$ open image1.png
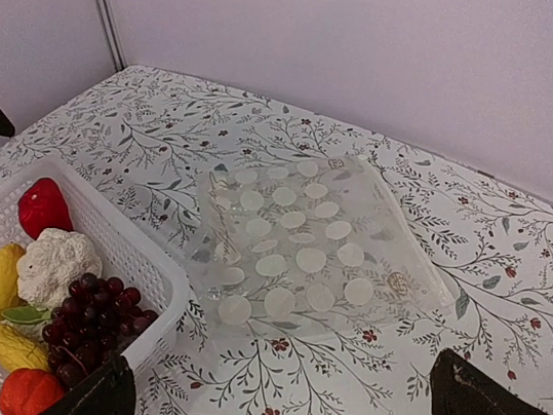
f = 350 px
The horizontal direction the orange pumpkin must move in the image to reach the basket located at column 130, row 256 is right.
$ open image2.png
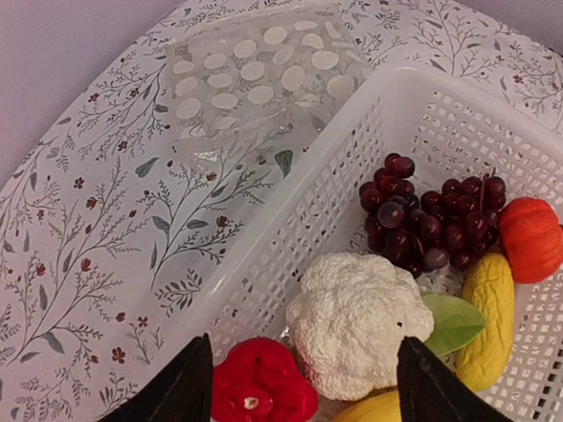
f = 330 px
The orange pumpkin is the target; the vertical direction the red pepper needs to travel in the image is up.
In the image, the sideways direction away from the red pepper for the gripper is right.
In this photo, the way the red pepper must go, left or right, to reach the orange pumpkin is right.
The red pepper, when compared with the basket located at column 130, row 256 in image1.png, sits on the left.
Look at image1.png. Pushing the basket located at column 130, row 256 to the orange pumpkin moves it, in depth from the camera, closer
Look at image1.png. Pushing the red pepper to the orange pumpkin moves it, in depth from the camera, closer
